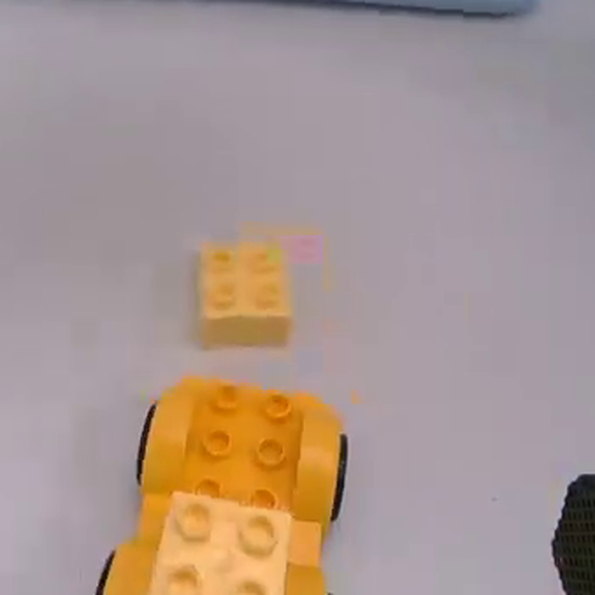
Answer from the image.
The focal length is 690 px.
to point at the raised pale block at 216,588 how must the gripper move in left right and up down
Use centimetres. Left by 0.3 centimetres and down by 6.7 centimetres.
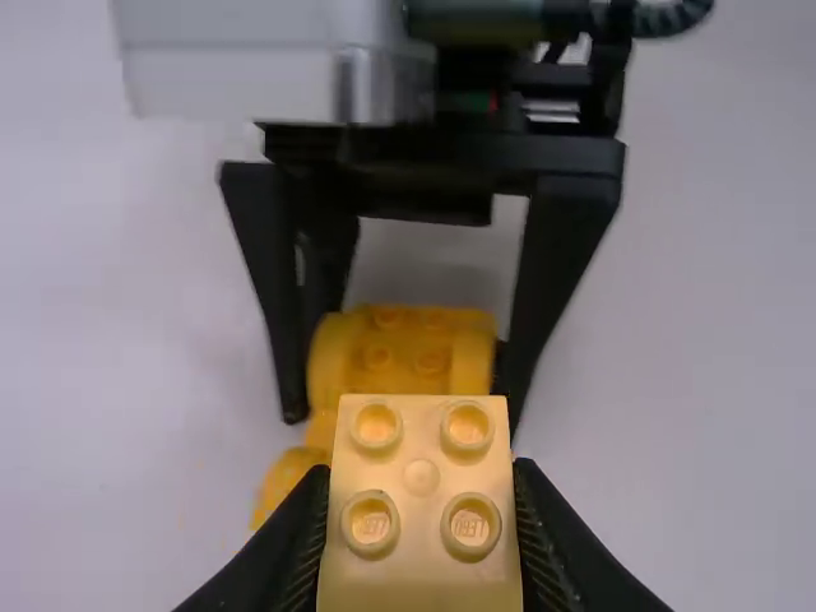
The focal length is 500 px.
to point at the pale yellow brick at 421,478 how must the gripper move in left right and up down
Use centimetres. Left by 0.0 centimetres and up by 0.4 centimetres.
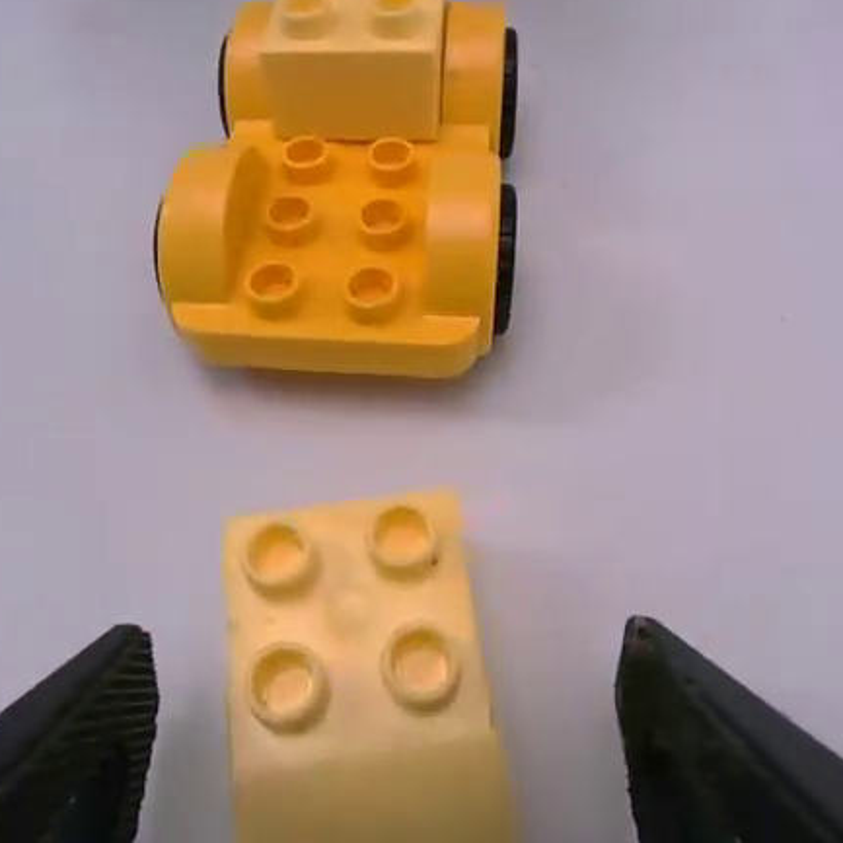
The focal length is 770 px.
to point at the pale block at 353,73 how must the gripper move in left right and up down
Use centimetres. Left by 0.6 centimetres and up by 6.3 centimetres.
